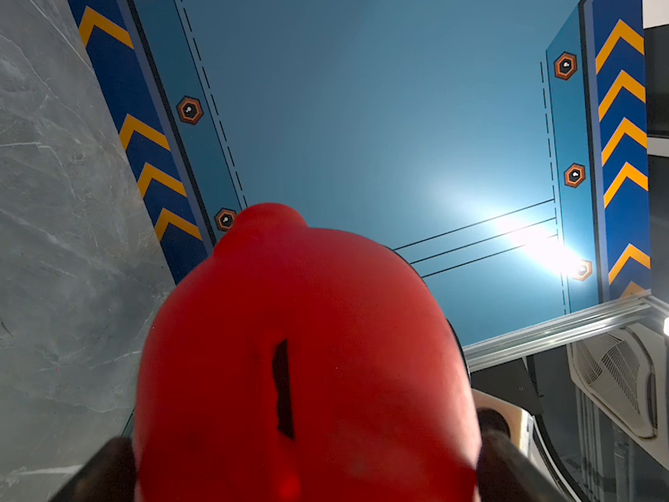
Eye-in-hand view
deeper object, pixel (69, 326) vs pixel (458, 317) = pixel (458, 317)
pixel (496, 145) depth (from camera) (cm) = 79.9
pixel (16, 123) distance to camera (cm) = 38.2
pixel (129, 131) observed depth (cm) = 68.2
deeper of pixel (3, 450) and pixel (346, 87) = pixel (346, 87)
